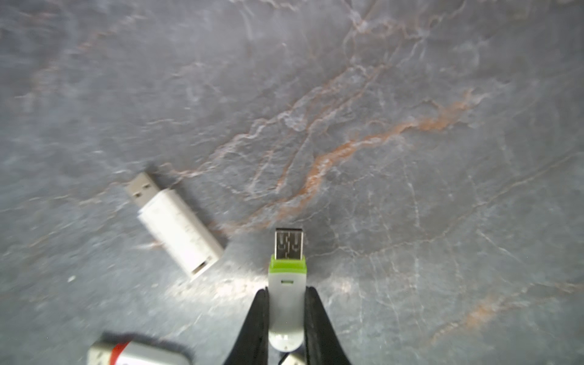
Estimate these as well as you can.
From the lens, the long white drive at pixel x=176, y=227 is about 9.8 centimeters away.
In this image, the depth of the green drive at pixel x=287, y=265 is roughly 8.9 centimeters.
Measured point to point, the green drive at pixel x=287, y=265 and the long white drive at pixel x=176, y=227 are 5.5 centimeters apart.
